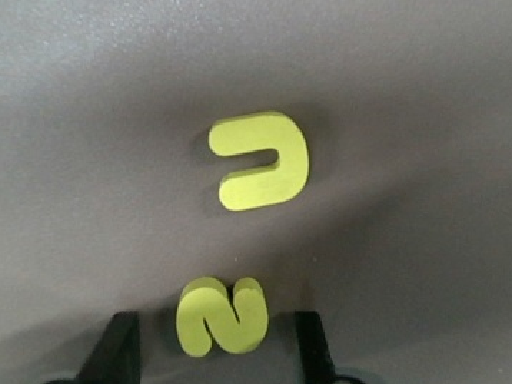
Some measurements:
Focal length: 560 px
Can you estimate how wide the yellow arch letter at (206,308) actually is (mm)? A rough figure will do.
17
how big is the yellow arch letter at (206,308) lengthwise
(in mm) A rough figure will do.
24
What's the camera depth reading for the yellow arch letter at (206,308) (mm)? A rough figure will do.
148
